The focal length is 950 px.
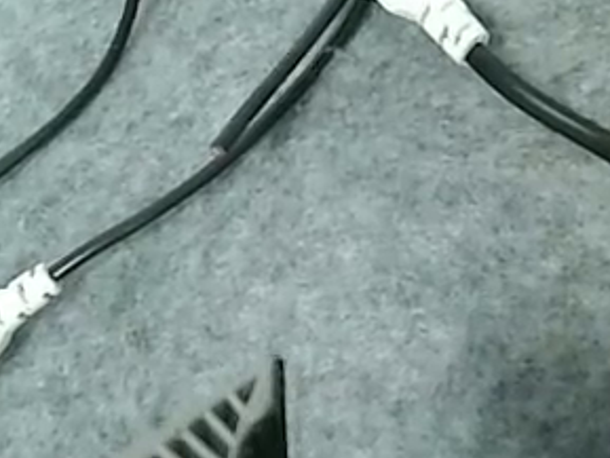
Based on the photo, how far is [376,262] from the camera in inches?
7.80

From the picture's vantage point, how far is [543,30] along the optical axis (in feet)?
0.672

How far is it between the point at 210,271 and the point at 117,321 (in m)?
0.025

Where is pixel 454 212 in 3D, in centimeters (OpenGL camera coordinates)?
(3.1, 0.3, -19.5)

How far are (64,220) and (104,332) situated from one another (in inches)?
1.43

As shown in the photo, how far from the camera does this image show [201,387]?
0.204m

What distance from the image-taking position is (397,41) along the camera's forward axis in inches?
8.69

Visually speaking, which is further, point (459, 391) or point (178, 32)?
point (178, 32)

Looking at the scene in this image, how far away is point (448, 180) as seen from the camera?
19.9cm

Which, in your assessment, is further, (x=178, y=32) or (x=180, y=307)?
(x=178, y=32)

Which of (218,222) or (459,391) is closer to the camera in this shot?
(459,391)

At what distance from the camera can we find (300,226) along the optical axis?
21.0 centimetres

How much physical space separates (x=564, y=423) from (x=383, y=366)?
0.038 metres

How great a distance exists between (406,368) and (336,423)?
0.68 inches

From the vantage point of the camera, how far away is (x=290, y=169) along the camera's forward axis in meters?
0.218

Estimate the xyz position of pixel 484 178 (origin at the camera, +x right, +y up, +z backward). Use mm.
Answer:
(37, 11, -195)

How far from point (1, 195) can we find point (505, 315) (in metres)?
0.142

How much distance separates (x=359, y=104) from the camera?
21.8 centimetres

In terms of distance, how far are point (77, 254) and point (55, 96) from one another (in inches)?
2.26

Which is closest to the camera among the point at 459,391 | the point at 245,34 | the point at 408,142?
the point at 459,391

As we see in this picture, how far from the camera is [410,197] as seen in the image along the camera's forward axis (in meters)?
0.201

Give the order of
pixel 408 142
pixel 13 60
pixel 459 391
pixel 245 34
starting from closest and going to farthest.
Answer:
pixel 459 391
pixel 408 142
pixel 245 34
pixel 13 60

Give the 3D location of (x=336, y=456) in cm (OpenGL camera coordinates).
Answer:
(0.6, -4.4, -18.4)
